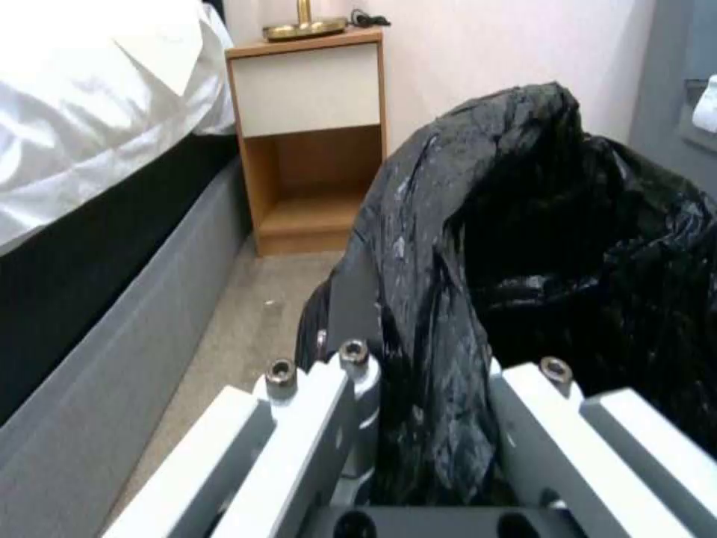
### How far back from the lens is the surface at (135, 269) (millimetres)? Just the number.
687

### Ranking the crinkled black bag seen at (567, 247) and the surface at (299, 258) by distance from the camera, which comes out farther?
surface at (299, 258)

### In this photo, does the surface at (69, 506) lie less than 210 mm from the point the shot was taken from? Reply YES or NO.
NO

### How far is the surface at (438, 428) away from the crinkled black bag seen at (567, 247) (millimetres)? Just the number.
143

